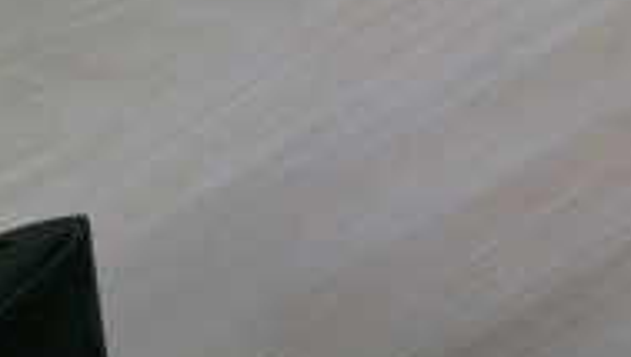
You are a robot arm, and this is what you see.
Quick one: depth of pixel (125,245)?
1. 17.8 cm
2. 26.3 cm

1. 17.8 cm

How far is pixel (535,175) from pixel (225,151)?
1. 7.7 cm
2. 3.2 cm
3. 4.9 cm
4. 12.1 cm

1. 7.7 cm

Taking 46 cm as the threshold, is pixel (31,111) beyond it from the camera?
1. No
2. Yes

1. No

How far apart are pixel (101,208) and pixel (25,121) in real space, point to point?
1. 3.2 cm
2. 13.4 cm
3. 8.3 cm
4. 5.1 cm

1. 3.2 cm

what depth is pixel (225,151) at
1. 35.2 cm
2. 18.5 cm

2. 18.5 cm

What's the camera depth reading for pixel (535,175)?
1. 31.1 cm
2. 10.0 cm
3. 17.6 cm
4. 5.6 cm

3. 17.6 cm

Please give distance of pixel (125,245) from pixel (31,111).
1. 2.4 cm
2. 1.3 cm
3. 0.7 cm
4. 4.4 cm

4. 4.4 cm

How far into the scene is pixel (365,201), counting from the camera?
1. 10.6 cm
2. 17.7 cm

2. 17.7 cm

